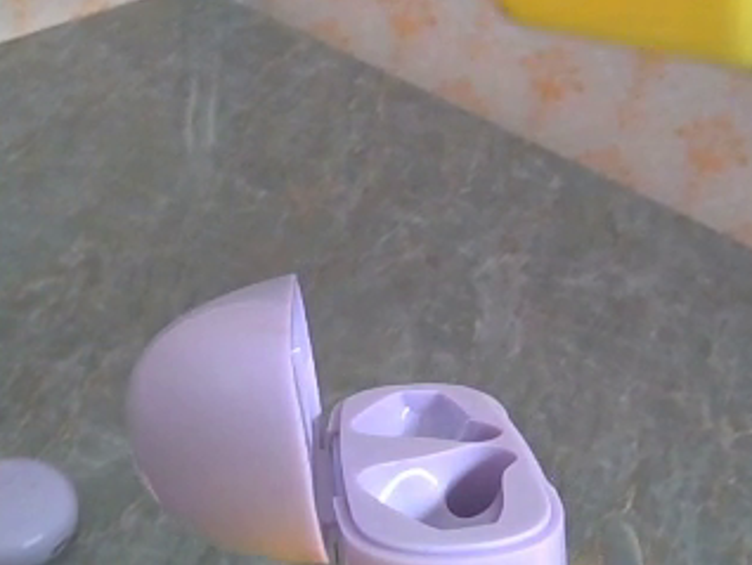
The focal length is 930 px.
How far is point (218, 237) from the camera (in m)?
0.552
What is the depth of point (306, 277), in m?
0.541
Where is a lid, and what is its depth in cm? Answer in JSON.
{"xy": [223, 407], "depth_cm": 7.6}
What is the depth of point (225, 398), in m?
0.076
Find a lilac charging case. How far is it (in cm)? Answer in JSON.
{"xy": [412, 485], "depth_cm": 8.3}
